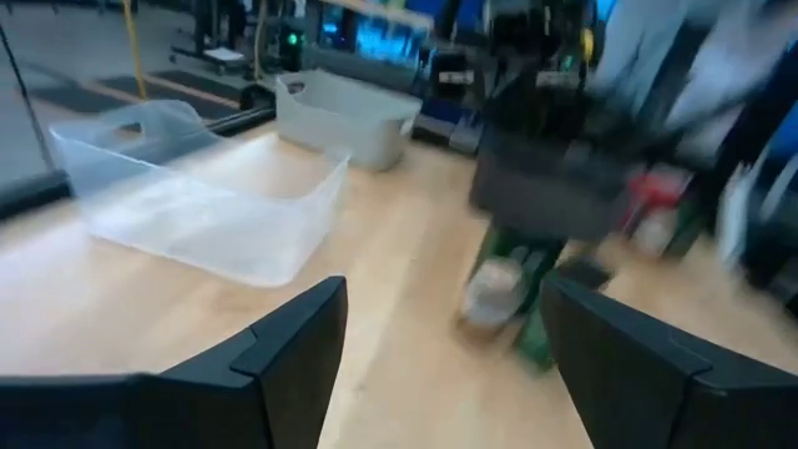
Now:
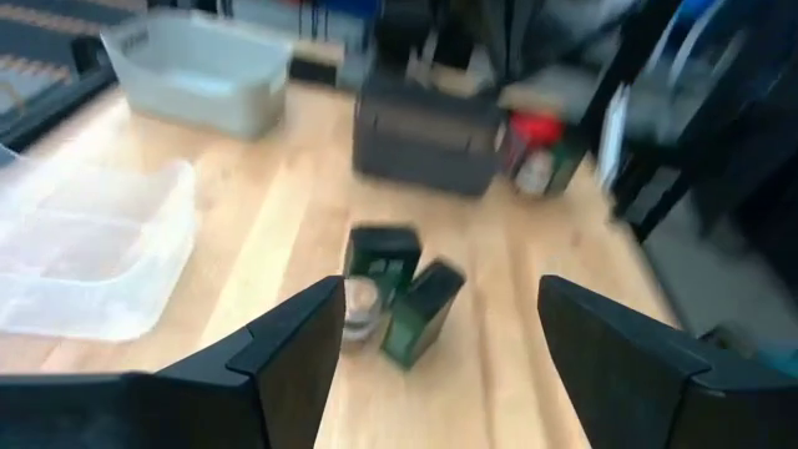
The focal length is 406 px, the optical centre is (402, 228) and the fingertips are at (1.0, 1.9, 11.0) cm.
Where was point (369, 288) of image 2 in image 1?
[510, 270]
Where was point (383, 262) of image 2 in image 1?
[525, 250]
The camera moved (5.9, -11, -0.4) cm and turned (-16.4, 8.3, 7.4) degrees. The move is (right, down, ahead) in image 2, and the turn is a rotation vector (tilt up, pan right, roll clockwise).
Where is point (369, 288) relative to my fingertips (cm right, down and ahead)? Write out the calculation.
Same point in image 1: (510, 270)
Lens distortion: small
Corrected for the turn = (510, 270) rotated by (16.4, -8.3, -7.4) degrees = (447, 143)
Shift in y = 143 - 288 = -145 px
Pixels from centre = 143 - 228 = -85 px
Depth = (focal length × move down - pixels from centre × move ahead) / shift = (406 × (-11) - (-85) × (-0.4)) / (-145) = (-4466 - 34) / (-145) = -4500 / (-145) = 31.0 cm
Right of the camera = (x - centre x) × depth / focal length = (369 - 402) × 31.0 / 406 = -2.5 cm
Down from the camera = (y - centre y) × depth / focal length = (288 - 228) × 31.0 / 406 = 4.6 cm
From the fingertips = (right, down, depth) - fingertips = (-2.5, 4.6, 31.0) - (1.0, 1.9, 11.0) = (-3.5, 2.7, 20.0) cm
Would the fingertips close on that exact spot? no
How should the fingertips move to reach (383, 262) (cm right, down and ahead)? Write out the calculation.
Same point in image 1: (525, 250)
Lens distortion: small
Corrected for the turn = (525, 250) rotated by (16.4, -8.3, -7.4) degrees = (460, 121)
Shift in y = 121 - 262 = -141 px
Pixels from centre = 121 - 228 = -107 px
Depth = (focal length × move down - pixels from centre × move ahead) / shift = (406 × (-11) - (-107) × (-0.4)) / (-141) = (-4466 - 42.8) / (-141) = -4508.8 / (-141) = 32.0 cm
Right of the camera = (x - centre x) × depth / focal length = (383 - 402) × 32.0 / 406 = -1.5 cm
Down from the camera = (y - centre y) × depth / focal length = (262 - 228) × 32.0 / 406 = 2.7 cm
From the fingertips = (right, down, depth) - fingertips = (-1.5, 2.7, 32.0) - (1.0, 1.9, 11.0) = (-2.5, 0.8, 21.0) cm
Would the fingertips close on that exact spot? no
